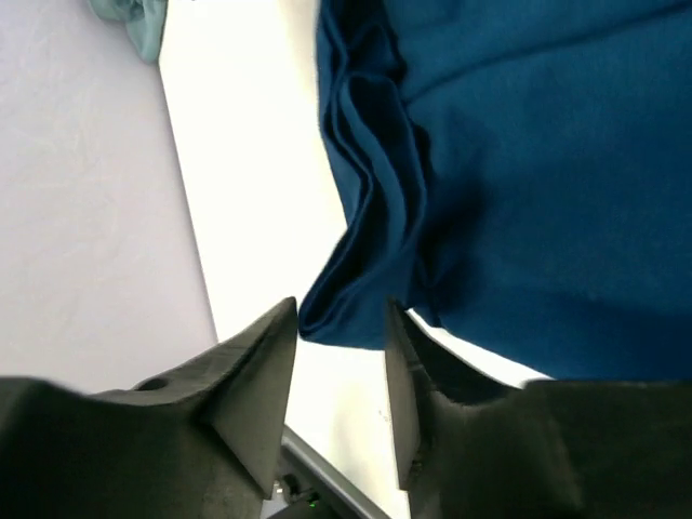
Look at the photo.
[request] Using depth, how far is the point at (664, 325) from the point at (380, 147) in centimetres? Answer in JSON.
[reply] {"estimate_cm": 10.5}
[request] Is distance camera to the point at (380, 147) smaller than 30 centimetres? Answer in JSON.
[reply] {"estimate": true}
[request] Quick one: the point at (596, 220) or the point at (0, 195), which is farther out from the camera? Answer in JSON.
[reply] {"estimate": "point at (0, 195)"}
[request] Say which is nearer to the lens: the point at (3, 117) or the point at (380, 75). Answer in JSON.
[reply] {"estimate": "point at (380, 75)"}
[request] From where this photo was taken, how far away is the point at (636, 359) in centimetres? Answer in JSON.
[reply] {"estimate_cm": 13.0}
